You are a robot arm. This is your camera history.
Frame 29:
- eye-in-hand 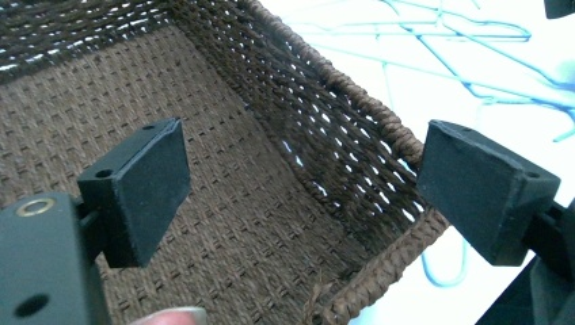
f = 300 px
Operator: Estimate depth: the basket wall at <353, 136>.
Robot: It's 168 mm away.
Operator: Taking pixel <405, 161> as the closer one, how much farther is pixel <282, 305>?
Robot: It's 57 mm deeper.
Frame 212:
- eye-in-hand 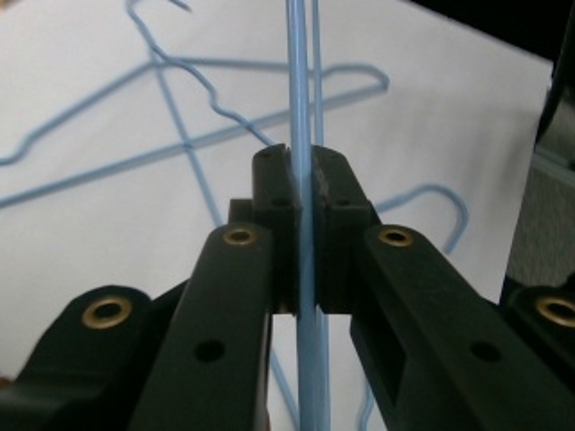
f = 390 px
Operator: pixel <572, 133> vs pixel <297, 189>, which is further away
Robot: It's pixel <572, 133>.
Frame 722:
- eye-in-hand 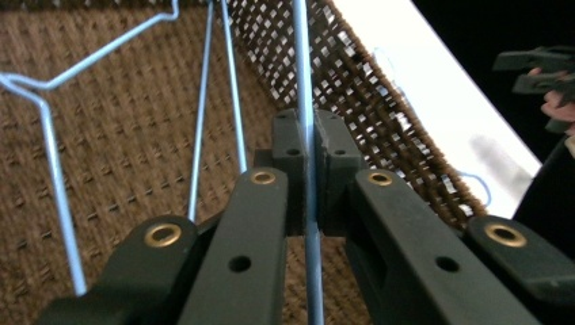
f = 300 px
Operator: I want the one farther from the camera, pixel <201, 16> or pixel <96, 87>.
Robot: Pixel <201, 16>.
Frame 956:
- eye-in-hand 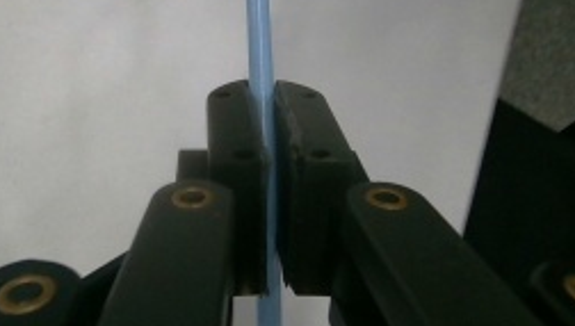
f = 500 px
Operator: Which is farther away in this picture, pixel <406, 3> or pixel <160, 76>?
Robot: That would be pixel <406, 3>.
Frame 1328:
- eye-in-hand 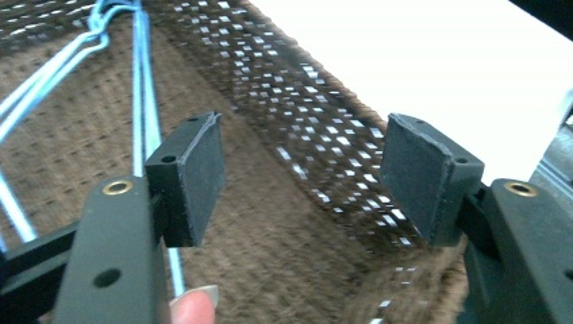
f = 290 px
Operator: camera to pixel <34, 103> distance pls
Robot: Somewhere near 245 mm.
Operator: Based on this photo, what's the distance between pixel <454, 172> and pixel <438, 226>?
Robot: 18 mm
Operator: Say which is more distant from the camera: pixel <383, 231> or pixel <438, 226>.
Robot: Pixel <383, 231> is the farther one.
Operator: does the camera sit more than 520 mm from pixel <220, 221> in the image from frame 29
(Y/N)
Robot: N
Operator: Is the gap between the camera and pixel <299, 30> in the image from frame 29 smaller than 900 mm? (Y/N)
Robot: Y
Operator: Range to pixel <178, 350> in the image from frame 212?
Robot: The depth is 52 mm.
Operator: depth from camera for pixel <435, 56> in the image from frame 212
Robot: Roughly 425 mm.
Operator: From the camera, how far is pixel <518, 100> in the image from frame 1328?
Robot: 391 mm or so.
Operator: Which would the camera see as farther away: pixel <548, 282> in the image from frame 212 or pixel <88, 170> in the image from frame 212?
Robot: Pixel <548, 282> in the image from frame 212 is the more distant one.
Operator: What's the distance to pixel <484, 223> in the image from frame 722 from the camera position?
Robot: Approximately 65 mm.
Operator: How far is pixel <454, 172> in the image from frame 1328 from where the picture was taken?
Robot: About 79 mm from the camera.
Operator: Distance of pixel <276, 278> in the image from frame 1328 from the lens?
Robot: 222 mm from the camera.
